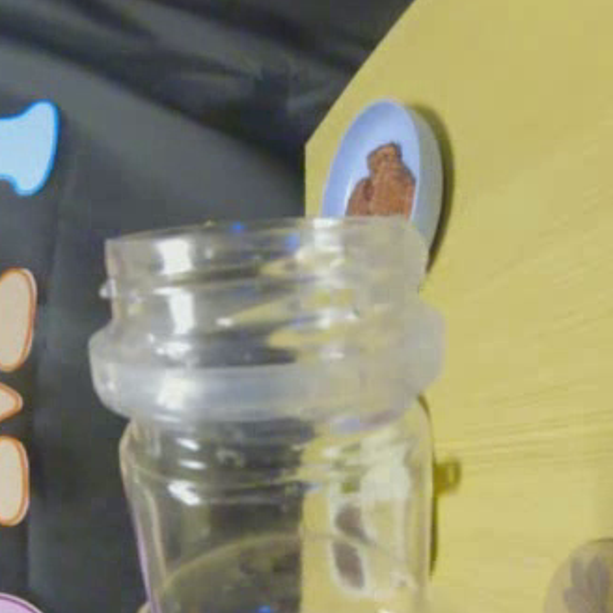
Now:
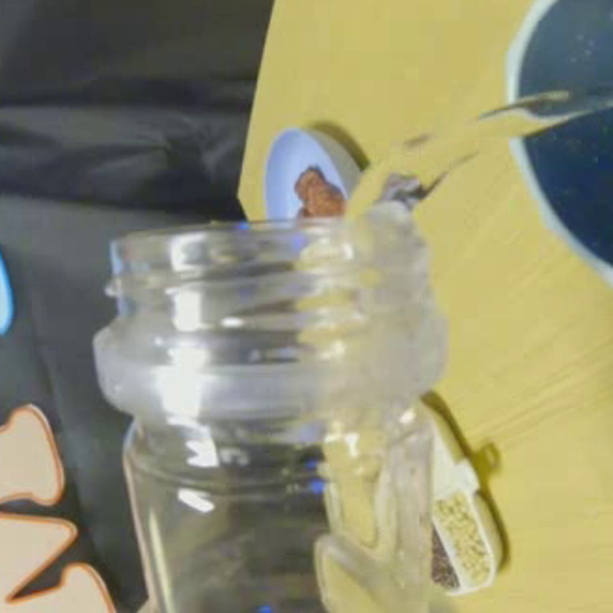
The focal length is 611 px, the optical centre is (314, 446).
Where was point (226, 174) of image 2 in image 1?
[303, 122]
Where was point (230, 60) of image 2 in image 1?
[355, 22]
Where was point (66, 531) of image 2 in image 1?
[11, 402]
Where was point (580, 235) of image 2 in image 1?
out of view
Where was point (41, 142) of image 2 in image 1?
[152, 32]
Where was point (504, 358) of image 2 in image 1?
[503, 386]
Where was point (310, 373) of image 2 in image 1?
moved
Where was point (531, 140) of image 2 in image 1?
out of view
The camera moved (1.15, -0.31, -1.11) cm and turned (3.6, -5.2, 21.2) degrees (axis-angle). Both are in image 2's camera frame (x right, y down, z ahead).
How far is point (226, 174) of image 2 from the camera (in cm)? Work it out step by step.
In image 1: (303, 122)
Lens distortion: too large to triangulate
Depth ~ 90.5 cm
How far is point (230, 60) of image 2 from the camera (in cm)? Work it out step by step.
In image 1: (355, 22)
Lens distortion: too large to triangulate
Depth ~ 84.1 cm
